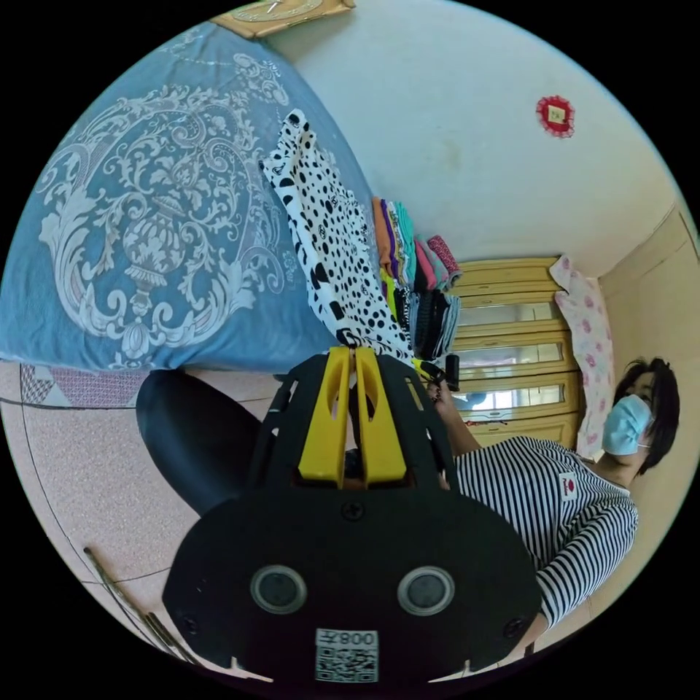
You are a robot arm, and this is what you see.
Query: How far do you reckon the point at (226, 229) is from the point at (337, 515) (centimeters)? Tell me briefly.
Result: Somewhere around 33.8 cm.
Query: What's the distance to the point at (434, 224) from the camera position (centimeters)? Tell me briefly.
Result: Approximately 137.5 cm.
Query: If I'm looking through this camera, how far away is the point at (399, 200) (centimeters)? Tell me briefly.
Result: Estimated at 114.1 cm.
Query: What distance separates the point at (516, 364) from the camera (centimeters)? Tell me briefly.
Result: Close to 163.1 cm.
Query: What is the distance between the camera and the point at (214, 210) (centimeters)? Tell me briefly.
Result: Close to 20.1 cm.
